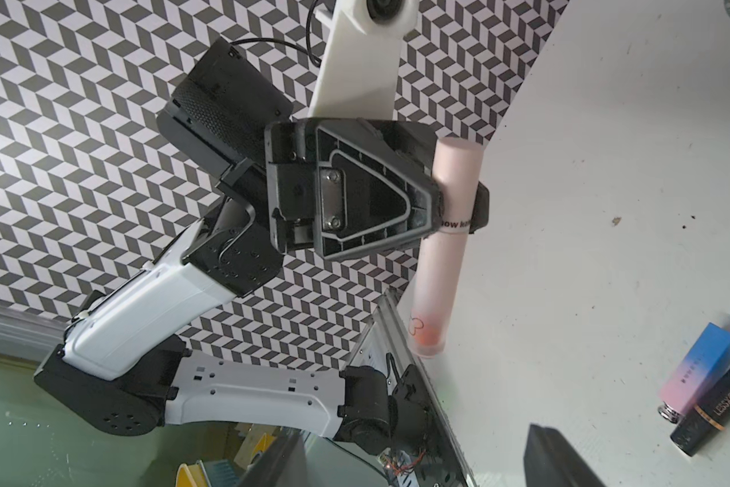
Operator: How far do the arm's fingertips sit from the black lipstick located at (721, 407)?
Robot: about 29.7 cm
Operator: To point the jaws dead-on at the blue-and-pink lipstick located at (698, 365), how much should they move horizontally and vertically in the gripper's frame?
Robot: right: 22.7 cm, then down: 12.9 cm
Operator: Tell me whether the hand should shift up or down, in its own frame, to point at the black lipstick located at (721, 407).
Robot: down
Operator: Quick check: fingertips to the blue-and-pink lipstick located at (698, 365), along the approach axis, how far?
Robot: about 15.5 cm
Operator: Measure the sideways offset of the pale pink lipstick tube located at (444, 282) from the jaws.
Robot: right: 1.8 cm
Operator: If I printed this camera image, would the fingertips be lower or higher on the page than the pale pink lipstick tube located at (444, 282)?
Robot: lower
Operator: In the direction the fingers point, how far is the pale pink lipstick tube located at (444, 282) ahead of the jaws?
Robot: about 7.4 cm
